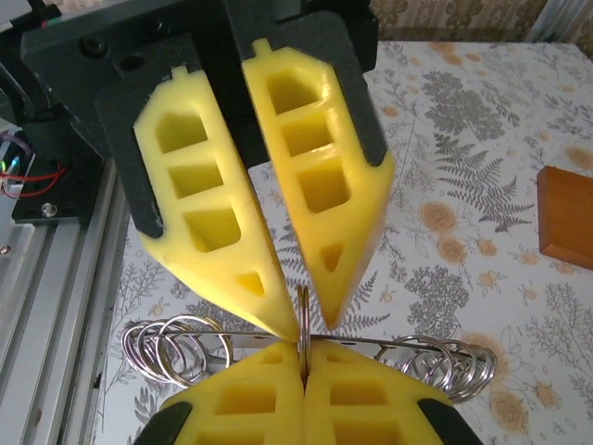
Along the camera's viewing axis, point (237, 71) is 0.11 meters out.
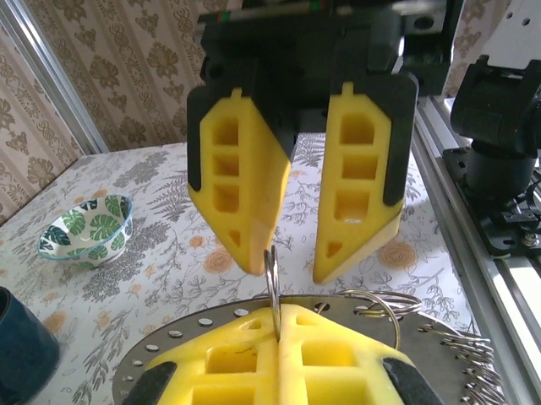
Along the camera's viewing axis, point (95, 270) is 0.43 meters out.
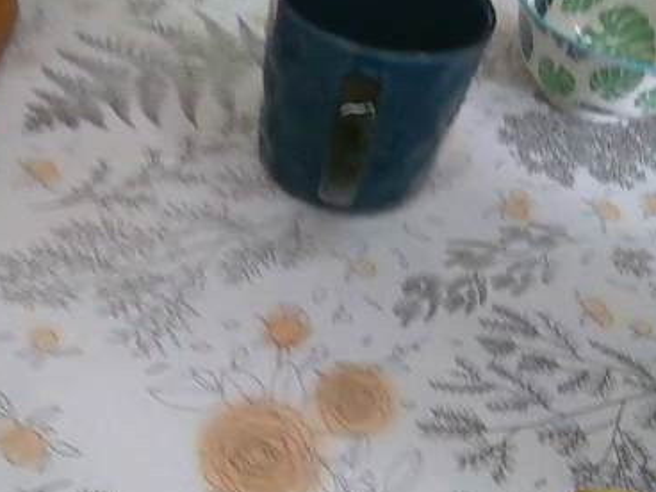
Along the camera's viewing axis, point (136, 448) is 0.22 meters out.
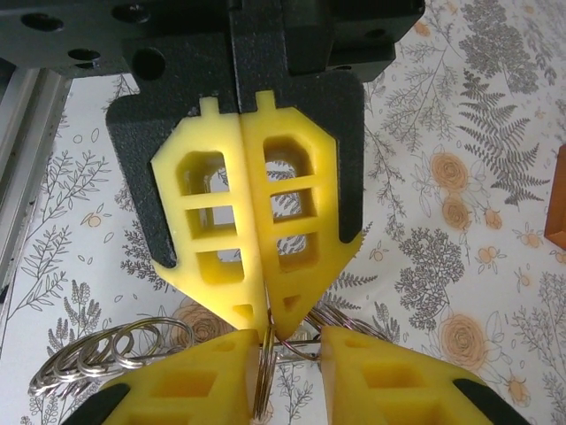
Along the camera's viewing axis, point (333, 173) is 0.08 meters out.
